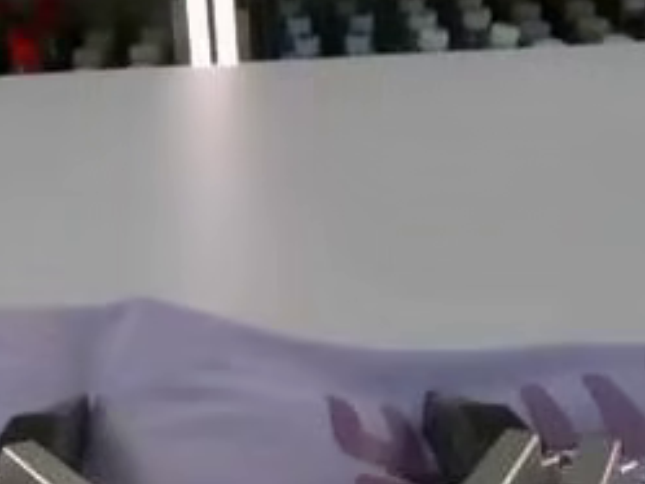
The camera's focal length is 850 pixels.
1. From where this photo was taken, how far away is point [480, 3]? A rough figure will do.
115 centimetres
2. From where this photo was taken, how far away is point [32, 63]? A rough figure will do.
98 centimetres
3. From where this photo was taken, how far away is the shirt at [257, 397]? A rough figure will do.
24 centimetres
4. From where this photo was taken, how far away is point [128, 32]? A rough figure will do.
112 centimetres
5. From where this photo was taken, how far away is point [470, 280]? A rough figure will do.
28 centimetres
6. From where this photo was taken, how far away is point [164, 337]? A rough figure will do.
26 centimetres
